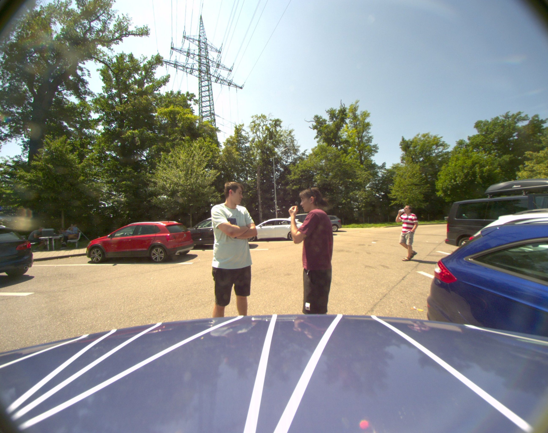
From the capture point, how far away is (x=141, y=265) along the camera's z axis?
7215 millimetres

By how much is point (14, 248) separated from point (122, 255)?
239 cm

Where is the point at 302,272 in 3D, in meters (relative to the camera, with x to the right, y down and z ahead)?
(0.27, 0.53, 1.89)

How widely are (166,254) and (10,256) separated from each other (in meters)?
3.67

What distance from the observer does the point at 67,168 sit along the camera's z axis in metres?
12.3

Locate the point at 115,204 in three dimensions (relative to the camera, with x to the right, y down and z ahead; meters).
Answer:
(-16.96, -1.52, 20.44)

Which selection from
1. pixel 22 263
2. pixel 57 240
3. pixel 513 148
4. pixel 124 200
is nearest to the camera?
pixel 22 263

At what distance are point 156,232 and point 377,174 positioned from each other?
131 feet

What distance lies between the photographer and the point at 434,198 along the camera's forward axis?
3824 cm

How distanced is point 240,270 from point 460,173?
108 ft

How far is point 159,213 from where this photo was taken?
20414 millimetres

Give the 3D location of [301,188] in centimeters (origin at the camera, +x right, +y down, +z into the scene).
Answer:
(363, -413, 2674)

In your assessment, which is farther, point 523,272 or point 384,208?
point 384,208

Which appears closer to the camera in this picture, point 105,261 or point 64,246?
point 105,261

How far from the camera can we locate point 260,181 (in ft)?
91.1

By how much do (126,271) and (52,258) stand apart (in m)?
4.99

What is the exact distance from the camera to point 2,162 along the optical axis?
58.1 ft

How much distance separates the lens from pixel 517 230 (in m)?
3.27

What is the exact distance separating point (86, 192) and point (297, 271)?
53.5ft

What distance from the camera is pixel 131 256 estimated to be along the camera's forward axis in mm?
6894

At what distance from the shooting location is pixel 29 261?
556 cm

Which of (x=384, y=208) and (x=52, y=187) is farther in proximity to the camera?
(x=384, y=208)

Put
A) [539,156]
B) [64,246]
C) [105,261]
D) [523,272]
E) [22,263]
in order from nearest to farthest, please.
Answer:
[523,272] → [22,263] → [105,261] → [64,246] → [539,156]
